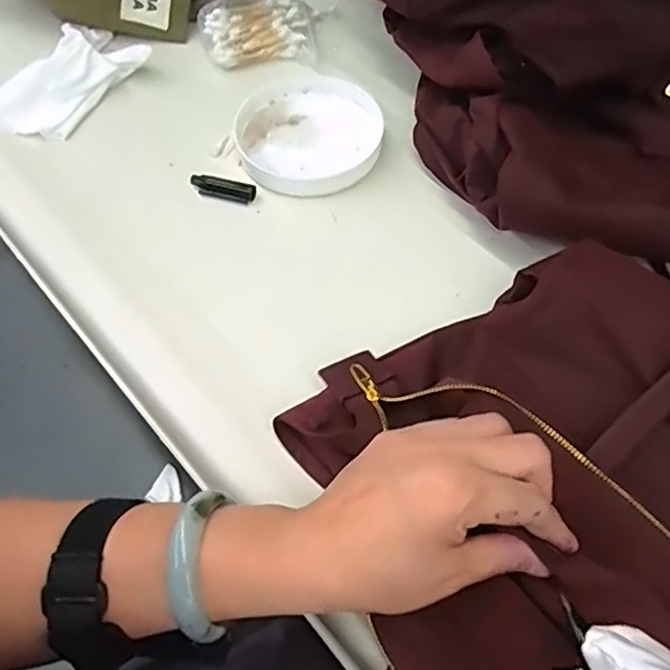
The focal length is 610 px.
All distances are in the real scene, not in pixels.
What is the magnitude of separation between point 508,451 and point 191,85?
419 millimetres

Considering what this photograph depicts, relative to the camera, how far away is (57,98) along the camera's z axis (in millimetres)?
496

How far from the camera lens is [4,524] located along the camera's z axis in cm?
27.5

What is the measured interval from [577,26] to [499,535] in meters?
0.285

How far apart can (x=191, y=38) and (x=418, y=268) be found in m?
0.294

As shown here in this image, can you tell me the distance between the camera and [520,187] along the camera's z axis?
0.370 metres

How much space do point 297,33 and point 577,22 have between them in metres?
0.266

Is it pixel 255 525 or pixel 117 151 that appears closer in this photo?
pixel 255 525

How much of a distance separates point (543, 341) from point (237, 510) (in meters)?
0.193

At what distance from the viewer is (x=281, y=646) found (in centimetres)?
43.3

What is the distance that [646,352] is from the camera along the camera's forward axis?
0.332 meters

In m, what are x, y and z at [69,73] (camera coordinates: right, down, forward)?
(-0.216, -0.213, 0.499)

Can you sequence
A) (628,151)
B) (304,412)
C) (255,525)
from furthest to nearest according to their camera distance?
(628,151) > (304,412) > (255,525)

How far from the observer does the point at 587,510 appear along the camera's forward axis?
0.292 metres

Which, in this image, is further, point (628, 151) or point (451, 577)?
point (628, 151)

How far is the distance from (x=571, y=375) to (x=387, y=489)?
14.8 cm

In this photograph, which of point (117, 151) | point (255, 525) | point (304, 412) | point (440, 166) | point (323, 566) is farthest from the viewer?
point (117, 151)

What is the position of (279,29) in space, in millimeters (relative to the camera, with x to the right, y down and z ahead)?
(-49, -267, 535)

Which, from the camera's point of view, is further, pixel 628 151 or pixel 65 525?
pixel 628 151

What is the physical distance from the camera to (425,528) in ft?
0.807

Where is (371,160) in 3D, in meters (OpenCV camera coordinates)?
(0.027, -0.131, 0.458)

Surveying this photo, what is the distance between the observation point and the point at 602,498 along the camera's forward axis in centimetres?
29.4

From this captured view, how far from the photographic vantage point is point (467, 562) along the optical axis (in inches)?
10.23
